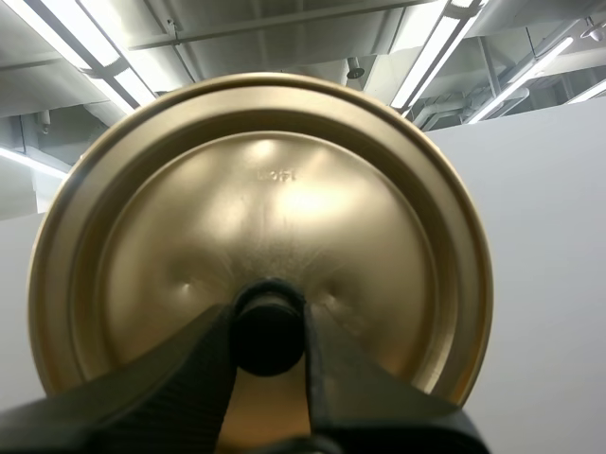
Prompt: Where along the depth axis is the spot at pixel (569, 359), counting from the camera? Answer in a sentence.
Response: The scene depth at the spot at pixel (569, 359) is 37.8cm.

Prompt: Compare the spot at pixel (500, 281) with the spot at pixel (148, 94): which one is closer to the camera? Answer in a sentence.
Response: When the spot at pixel (500, 281) and the spot at pixel (148, 94) are compared by distance to the camera, the closer is the spot at pixel (500, 281).

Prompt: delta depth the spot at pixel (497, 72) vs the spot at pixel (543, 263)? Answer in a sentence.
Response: The camera's distance to the spot at pixel (497, 72) is greater than its distance to the spot at pixel (543, 263) by 250.0cm.

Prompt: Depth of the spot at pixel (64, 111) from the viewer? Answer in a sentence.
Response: Looking through the camera, the spot at pixel (64, 111) is about 281.6cm away.

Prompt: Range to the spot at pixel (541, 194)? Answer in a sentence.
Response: The spot at pixel (541, 194) sits 41.7cm from the camera.

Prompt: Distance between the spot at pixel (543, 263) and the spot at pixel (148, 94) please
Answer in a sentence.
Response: The distance from the spot at pixel (543, 263) to the spot at pixel (148, 94) is 232.8cm.

